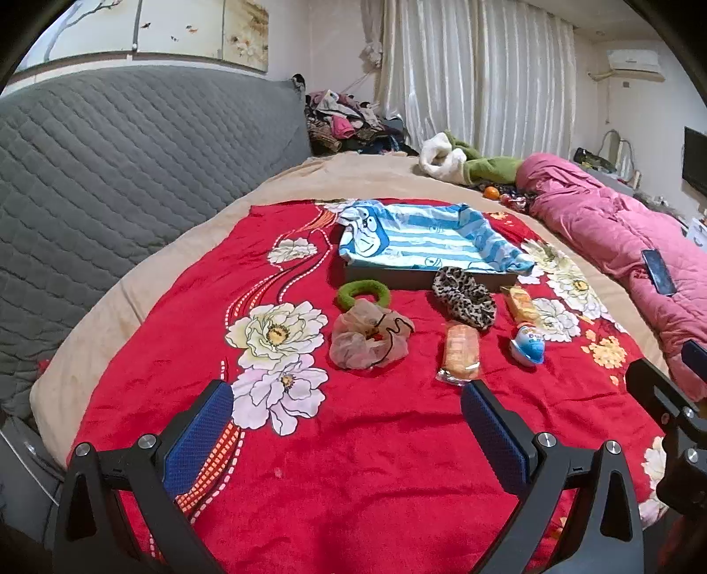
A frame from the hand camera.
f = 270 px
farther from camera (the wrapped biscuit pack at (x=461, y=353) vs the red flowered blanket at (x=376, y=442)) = the wrapped biscuit pack
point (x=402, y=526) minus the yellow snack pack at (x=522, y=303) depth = -7.9 inches
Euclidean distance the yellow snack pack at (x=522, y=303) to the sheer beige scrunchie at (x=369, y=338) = 9.8 inches
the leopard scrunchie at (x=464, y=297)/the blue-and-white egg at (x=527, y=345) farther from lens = the leopard scrunchie
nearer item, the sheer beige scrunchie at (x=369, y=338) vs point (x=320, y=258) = the sheer beige scrunchie at (x=369, y=338)
